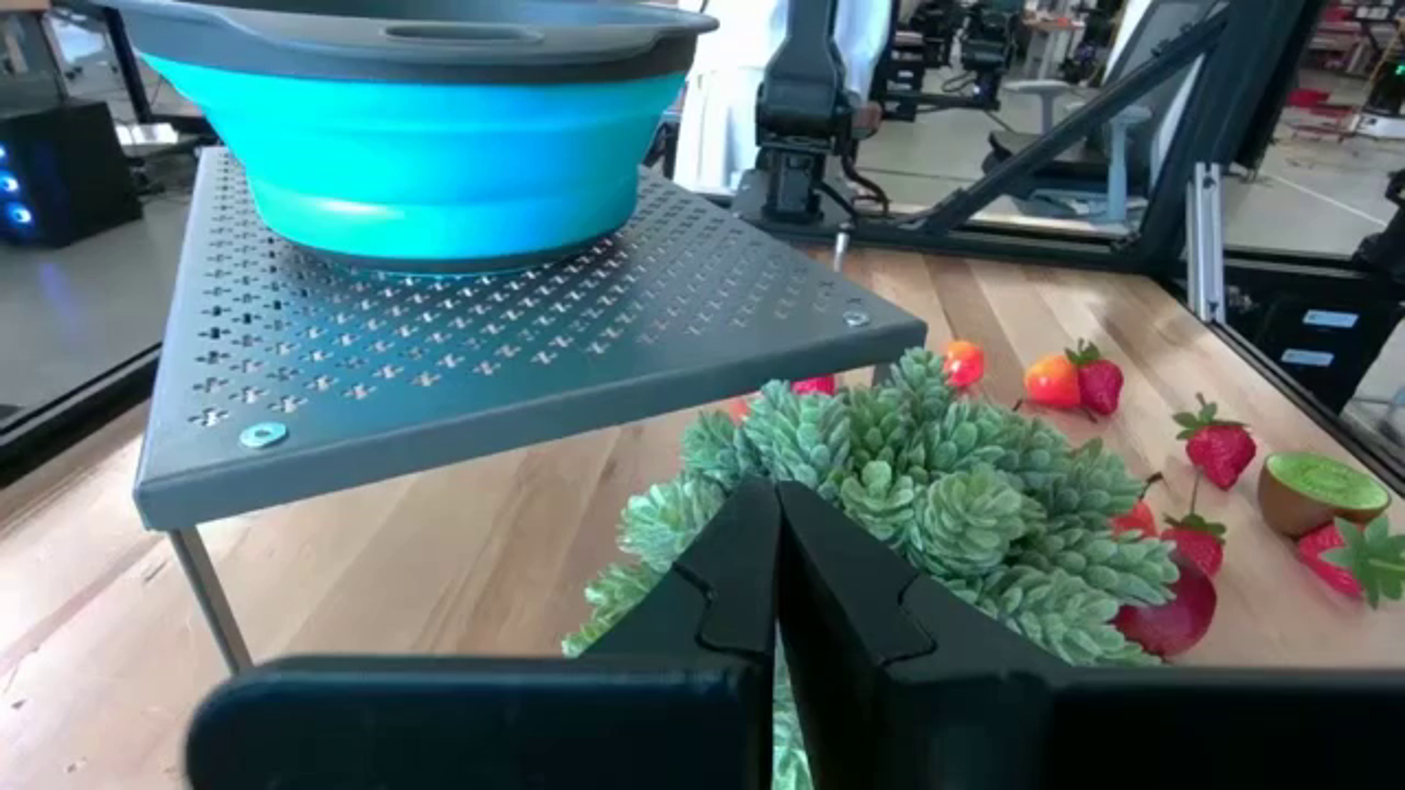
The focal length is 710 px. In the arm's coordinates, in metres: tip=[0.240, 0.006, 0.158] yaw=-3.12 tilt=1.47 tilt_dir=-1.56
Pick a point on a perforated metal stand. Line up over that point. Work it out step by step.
Perforated metal stand: at (347, 380)
Spot straight below the gripper: below the image
Gap right in the image ~ -0.108 m
Gap up in the image ~ 0.087 m
Image right, in the arm's axes = (cos(yaw), sin(yaw)) = (cos(-3.12), sin(-3.12)) = (-1.000, -0.022)
Image up, in the arm's axes = (-sin(yaw), cos(yaw)) = (0.022, -1.000)
Move = gap right * image right + gap up * image up = -0.108 * (-1.000, -0.022) + 0.087 * (0.022, -1.000) = (0.110, -0.085) m
New position = tip + move = (0.240, 0.006) + (0.110, -0.085) = (0.350, -0.079) m
Distance to move = sqrt(0.110**2 + (-0.085)**2) = 0.139 m
Lined up before moving (within 0.02 m)? 0.139 >= 0.02, so no
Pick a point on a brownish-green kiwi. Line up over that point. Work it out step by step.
Brownish-green kiwi: at (1313, 490)
Spot straight below the gripper: below the image
Gap right in the image ~ 0.320 m
Gap up in the image ~ 0.226 m
Image right, in the arm's axes = (cos(yaw), sin(yaw)) = (cos(-3.12), sin(-3.12)) = (-1.000, -0.022)
Image up, in the arm's axes = (-sin(yaw), cos(yaw)) = (0.022, -1.000)
Move = gap right * image right + gap up * image up = 0.320 * (-1.000, -0.022) + 0.226 * (0.022, -1.000) = (-0.315, -0.233) m
New position = tip + move = (0.240, 0.006) + (-0.315, -0.233) = (-0.075, -0.227) m
Distance to move = sqrt((-0.315)**2 + (-0.233)**2) = 0.392 m
Lined up before moving (within 0.02 m)? 0.392 >= 0.02, so no
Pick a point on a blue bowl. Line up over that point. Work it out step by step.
Blue bowl: at (435, 141)
Spot straight below the gripper: below the image
Gap right in the image ~ -0.094 m
Gap up in the image ~ 0.131 m
Image right, in the arm's axes = (cos(yaw), sin(yaw)) = (cos(-3.12), sin(-3.12)) = (-1.000, -0.022)
Image up, in the arm's axes = (-sin(yaw), cos(yaw)) = (0.022, -1.000)
Move = gap right * image right + gap up * image up = -0.094 * (-1.000, -0.022) + 0.131 * (0.022, -1.000) = (0.097, -0.129) m
New position = tip + move = (0.240, 0.006) + (0.097, -0.129) = (0.337, -0.123) m
Distance to move = sqrt(0.097**2 + (-0.129)**2) = 0.161 m
Lined up before moving (within 0.02 m)? 0.161 >= 0.02, so no
